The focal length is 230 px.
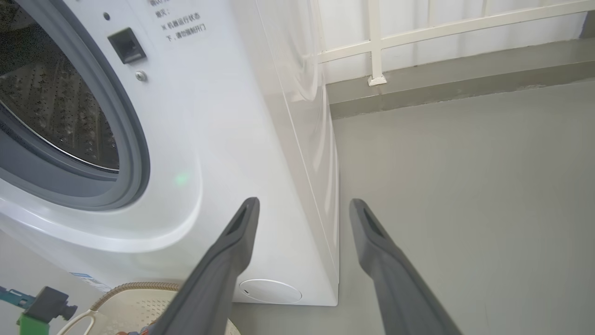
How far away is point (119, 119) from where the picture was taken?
0.202m

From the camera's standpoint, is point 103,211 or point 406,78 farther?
point 406,78

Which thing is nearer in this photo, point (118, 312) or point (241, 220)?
point (241, 220)

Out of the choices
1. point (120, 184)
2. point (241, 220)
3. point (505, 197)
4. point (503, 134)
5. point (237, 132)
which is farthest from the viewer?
point (503, 134)

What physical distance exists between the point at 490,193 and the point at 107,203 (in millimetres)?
695

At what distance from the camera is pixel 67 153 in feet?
1.152

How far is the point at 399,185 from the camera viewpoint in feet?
1.875

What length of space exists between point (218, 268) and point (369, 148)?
719 millimetres

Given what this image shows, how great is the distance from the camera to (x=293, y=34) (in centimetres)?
25.9

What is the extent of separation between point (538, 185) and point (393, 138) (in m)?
0.367

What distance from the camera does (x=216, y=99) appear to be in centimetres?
16.1

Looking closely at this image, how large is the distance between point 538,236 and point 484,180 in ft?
0.518

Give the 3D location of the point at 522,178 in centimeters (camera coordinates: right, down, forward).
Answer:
(50.0, 2.4, 48.8)

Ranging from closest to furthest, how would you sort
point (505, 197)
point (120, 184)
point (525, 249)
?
point (120, 184) → point (525, 249) → point (505, 197)

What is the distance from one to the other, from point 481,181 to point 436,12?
622mm

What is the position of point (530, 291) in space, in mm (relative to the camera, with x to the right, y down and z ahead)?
(355, 188, 327)

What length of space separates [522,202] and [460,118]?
0.372 meters

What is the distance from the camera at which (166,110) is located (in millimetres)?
191

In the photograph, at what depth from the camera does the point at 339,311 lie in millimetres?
382

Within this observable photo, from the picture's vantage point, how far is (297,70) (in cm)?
26.2

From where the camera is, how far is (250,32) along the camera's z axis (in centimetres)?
14.3

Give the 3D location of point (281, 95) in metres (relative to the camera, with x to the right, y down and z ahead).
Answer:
(-0.013, -0.061, 0.192)

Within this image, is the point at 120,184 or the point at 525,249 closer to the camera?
the point at 120,184
